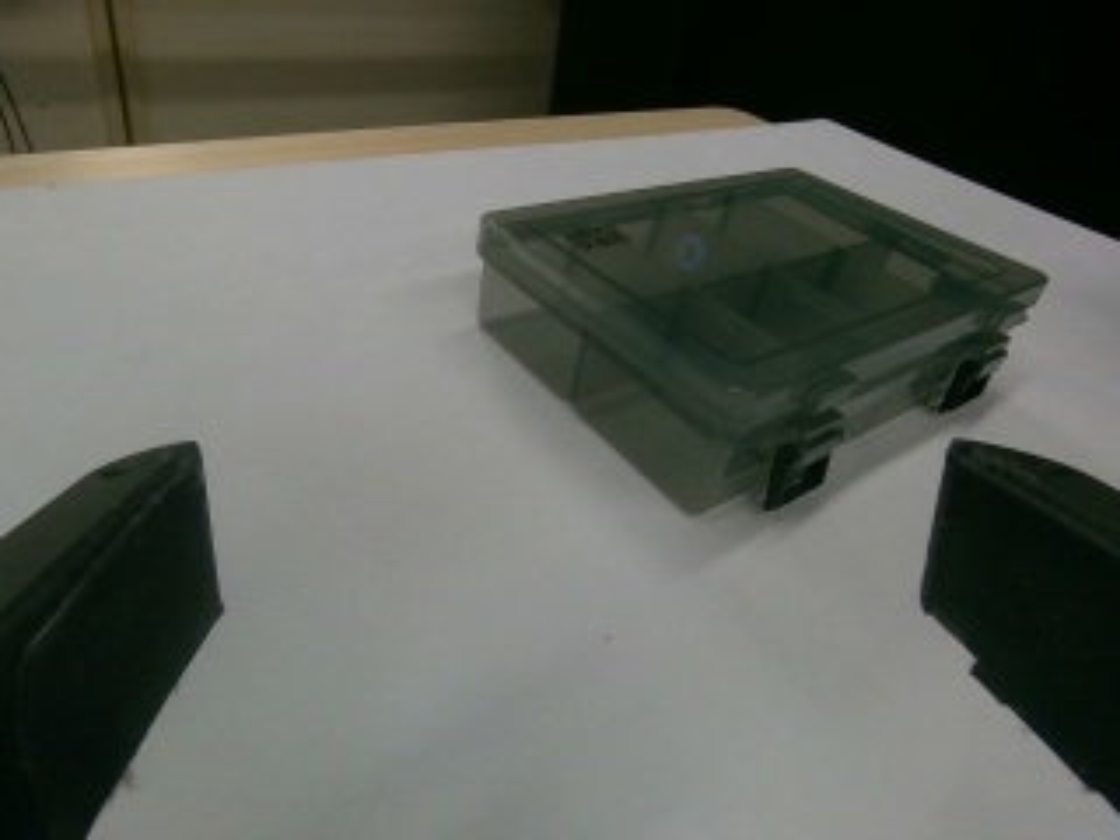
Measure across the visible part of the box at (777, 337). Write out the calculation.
Real size ~ 20.2 cm
Edge pixels: (534, 372), (1033, 301)
Size in the image = sqrt((1033 - 534)**2 + (372 - 301)**2) = 504 px
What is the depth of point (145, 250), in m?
0.323
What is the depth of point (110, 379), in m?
0.254
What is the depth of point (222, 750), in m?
0.164
